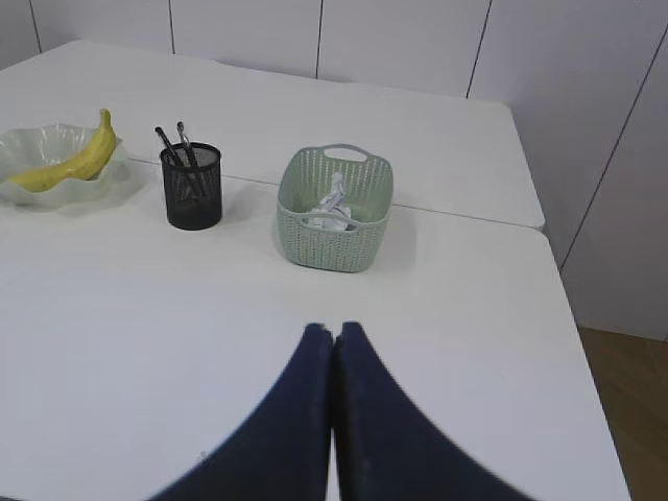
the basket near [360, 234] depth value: 654 millimetres
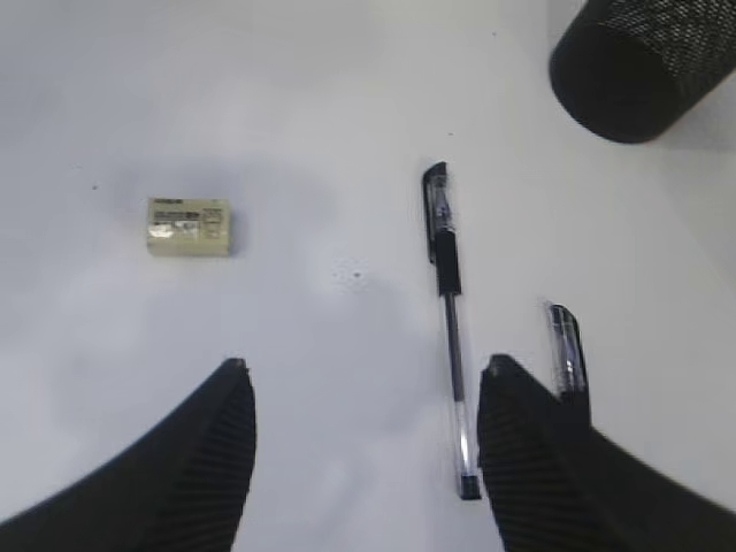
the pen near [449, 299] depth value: 253 millimetres
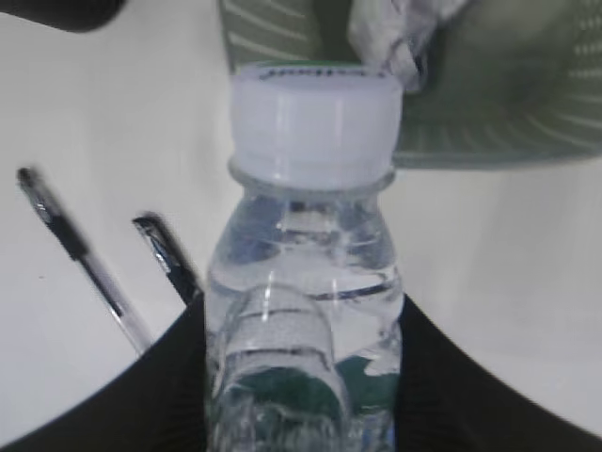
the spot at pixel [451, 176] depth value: 242 millimetres
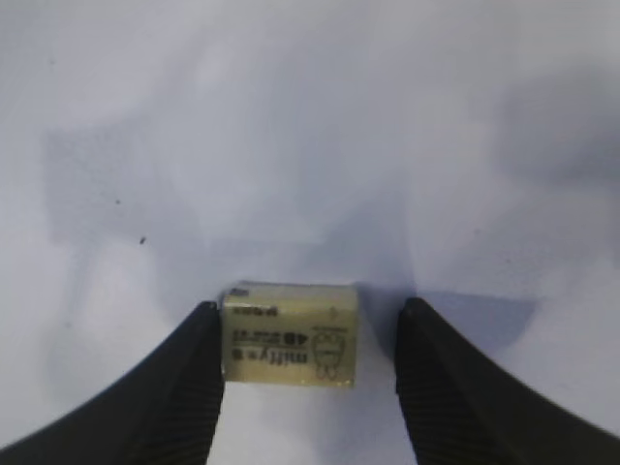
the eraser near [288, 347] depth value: 113 millimetres
